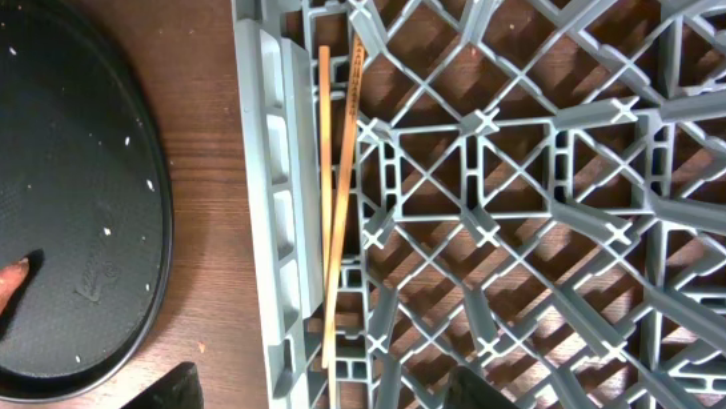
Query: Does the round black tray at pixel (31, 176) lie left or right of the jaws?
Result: left
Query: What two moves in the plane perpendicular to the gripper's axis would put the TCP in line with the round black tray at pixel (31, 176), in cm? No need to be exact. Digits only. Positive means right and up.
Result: -24, -4
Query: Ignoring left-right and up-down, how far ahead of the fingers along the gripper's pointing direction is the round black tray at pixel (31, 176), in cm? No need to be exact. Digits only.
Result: 28
